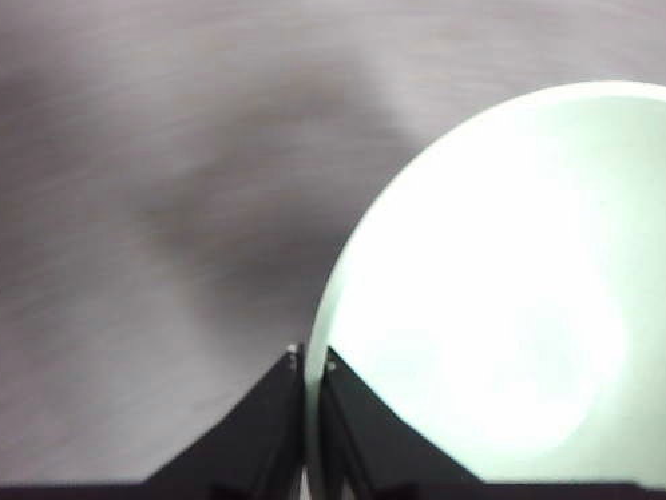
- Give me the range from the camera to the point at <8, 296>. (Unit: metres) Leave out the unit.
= 0.243
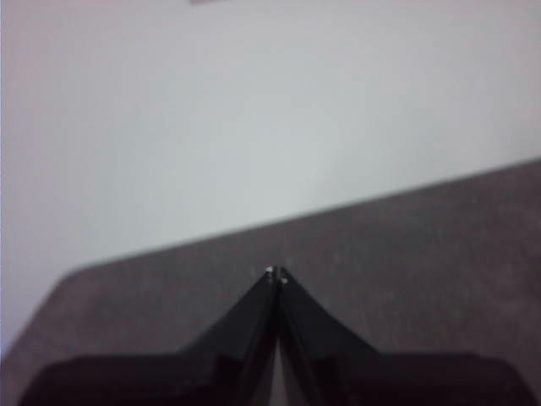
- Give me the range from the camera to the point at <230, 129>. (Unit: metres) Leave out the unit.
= 0.765
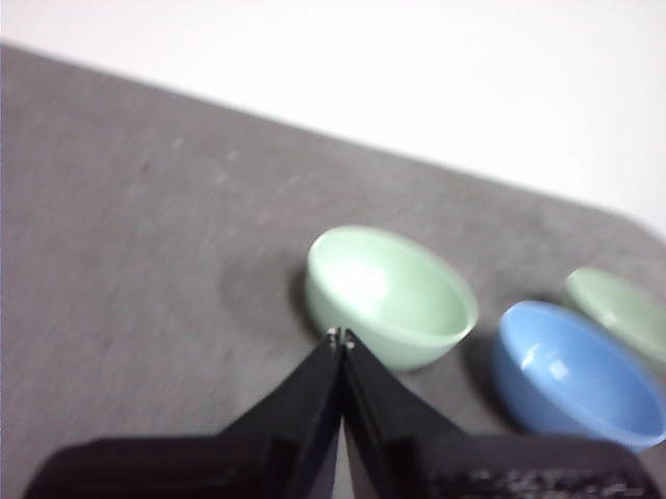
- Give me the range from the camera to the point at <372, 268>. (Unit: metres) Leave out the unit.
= 0.427
